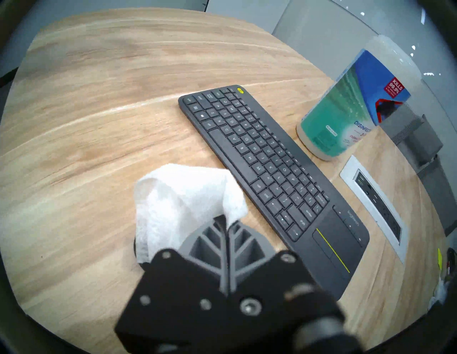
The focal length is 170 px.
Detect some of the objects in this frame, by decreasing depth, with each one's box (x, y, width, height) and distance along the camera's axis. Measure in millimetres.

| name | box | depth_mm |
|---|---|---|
| table power outlet | [356, 171, 45, 70] | 336 |
| black keyboard | [179, 85, 190, 214] | 219 |
| disinfecting wipes container | [297, 35, 124, 125] | 189 |

